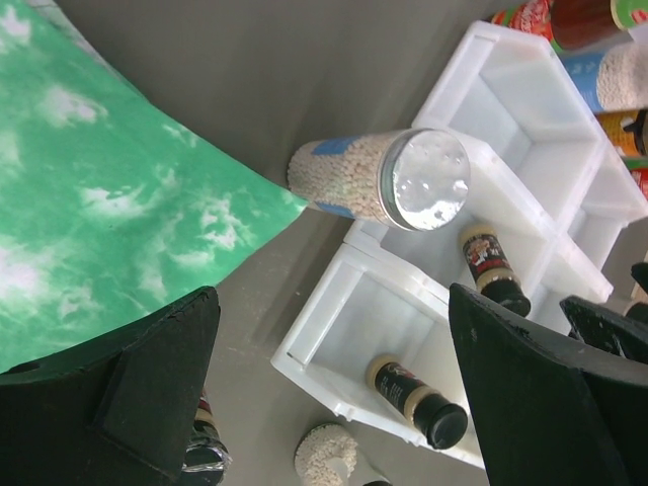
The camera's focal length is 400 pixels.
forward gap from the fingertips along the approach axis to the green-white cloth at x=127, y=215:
4 inches
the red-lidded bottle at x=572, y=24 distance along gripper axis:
11 inches
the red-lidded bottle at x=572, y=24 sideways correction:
8 inches to the right
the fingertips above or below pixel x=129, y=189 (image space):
below
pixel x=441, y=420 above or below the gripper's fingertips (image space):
below
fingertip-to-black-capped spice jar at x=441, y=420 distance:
9 inches
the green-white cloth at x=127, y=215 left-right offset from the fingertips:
5 inches to the left
